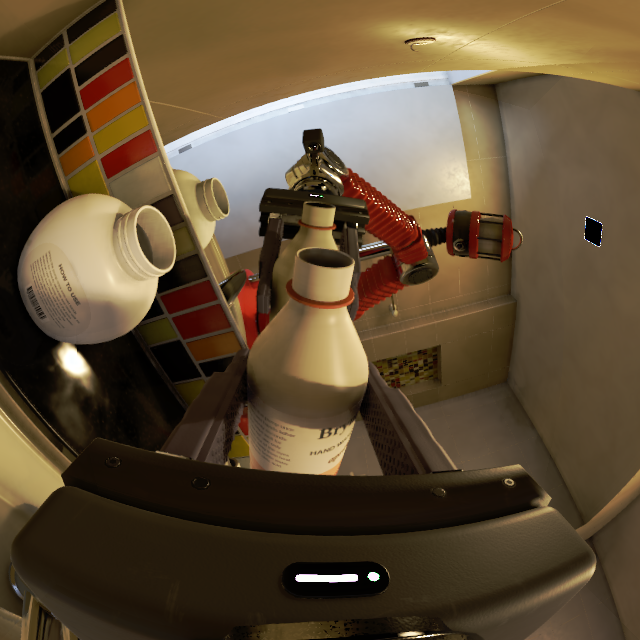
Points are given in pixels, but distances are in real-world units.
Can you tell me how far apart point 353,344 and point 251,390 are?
0.058 m

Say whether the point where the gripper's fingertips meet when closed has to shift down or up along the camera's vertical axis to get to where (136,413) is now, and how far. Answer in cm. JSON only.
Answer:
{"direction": "down", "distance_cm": 4.0}

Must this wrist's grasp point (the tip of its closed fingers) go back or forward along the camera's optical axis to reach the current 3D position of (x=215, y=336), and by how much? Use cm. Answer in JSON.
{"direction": "forward", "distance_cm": 3.2}

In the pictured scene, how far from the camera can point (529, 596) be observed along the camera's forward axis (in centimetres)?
3.2

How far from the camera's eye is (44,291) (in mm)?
111

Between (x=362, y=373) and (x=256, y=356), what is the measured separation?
0.054m

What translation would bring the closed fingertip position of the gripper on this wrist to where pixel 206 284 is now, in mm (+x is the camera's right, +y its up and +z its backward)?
(-72, 60, -8)

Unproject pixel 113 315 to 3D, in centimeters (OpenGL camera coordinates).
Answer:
(-10.1, 0.2, -12.9)

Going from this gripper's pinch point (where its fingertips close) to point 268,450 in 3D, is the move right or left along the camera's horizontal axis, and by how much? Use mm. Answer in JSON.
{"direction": "left", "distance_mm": 20}

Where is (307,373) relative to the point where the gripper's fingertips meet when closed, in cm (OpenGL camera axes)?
(0.5, 1.0, 6.5)

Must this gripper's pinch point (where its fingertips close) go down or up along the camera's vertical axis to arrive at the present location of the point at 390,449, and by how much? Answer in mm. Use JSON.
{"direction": "down", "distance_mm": 19}

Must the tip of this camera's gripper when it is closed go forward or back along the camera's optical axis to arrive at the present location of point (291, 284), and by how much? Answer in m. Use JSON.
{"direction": "back", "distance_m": 0.059}

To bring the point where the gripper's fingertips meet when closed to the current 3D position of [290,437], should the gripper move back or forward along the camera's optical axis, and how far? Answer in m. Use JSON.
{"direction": "back", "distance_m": 0.051}

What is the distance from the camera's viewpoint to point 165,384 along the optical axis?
261mm

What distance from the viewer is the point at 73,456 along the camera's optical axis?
140 mm

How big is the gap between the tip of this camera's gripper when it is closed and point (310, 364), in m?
0.067

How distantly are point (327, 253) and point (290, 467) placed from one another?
0.124 meters

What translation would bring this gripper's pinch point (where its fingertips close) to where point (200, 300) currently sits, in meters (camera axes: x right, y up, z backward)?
(-0.079, 0.049, -0.015)

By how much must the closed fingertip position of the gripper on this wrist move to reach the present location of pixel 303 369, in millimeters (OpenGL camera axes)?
(3, 12, 65)

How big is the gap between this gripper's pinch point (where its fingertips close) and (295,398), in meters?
0.064
